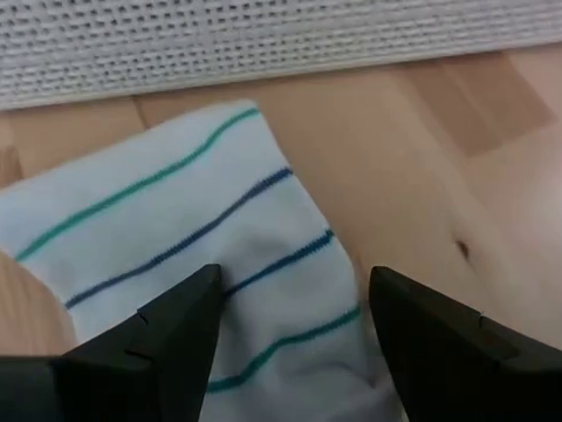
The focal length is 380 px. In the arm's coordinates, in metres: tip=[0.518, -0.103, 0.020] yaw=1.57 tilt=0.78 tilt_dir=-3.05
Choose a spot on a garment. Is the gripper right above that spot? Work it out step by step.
Garment: pixel (186, 198)
Where the gripper would land: (297, 284)
Gap right in the image ≈ -0.034 m
Gap up in the image ≈ 0.028 m
Image right, in the arm's axes = (cos(yaw), sin(yaw)) = (cos(1.57), sin(1.57)) = (0.001, 1.000)
Image up, in the arm's axes = (-sin(yaw), cos(yaw)) = (-1.000, 0.001)
Move = gap right × image right + gap up × image up = -0.034 × (0.001, 1.000) + 0.028 × (-1.000, 0.001) = (-0.028, -0.034) m
Goal = tip + move = (0.518, -0.103) + (-0.028, -0.034) = (0.490, -0.137) m
Length of the move = √((-0.028)² + (-0.034)²) = 0.044 m
Lined up (within 0.02 m)? 0.044 ≥ 0.02, so no
